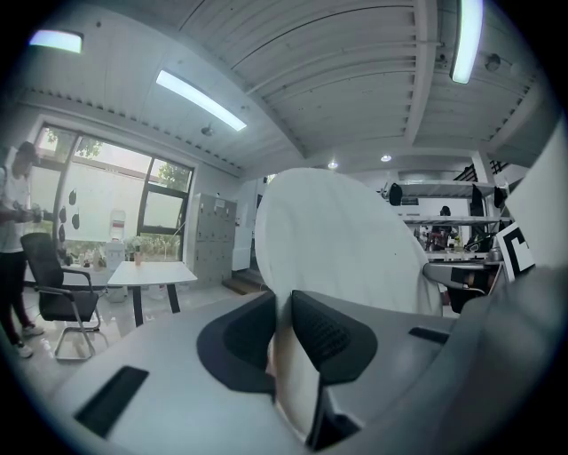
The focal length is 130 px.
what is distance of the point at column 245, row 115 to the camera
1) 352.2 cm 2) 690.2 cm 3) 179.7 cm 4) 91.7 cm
3
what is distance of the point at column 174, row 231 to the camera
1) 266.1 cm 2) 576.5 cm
1
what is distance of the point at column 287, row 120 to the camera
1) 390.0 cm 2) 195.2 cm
2
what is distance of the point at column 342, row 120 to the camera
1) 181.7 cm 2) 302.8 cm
1
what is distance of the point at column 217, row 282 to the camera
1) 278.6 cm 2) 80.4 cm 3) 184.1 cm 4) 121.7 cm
1
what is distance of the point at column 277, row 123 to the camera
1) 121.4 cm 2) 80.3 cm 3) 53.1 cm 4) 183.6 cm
4
